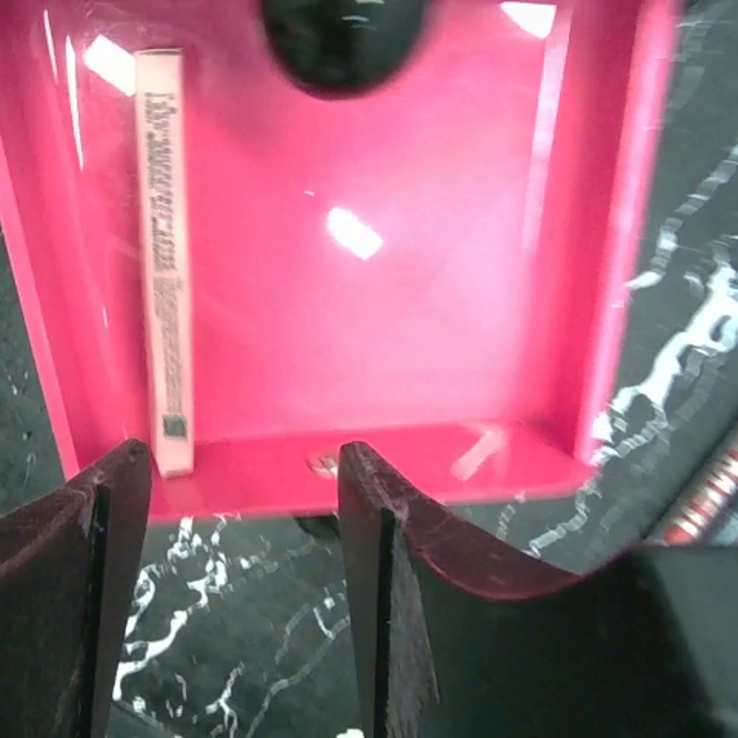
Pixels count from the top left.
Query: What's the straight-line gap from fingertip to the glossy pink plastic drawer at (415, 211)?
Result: 105 millimetres
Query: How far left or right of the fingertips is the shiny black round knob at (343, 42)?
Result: right 19 millimetres
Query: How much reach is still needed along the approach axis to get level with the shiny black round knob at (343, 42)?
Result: 27 millimetres
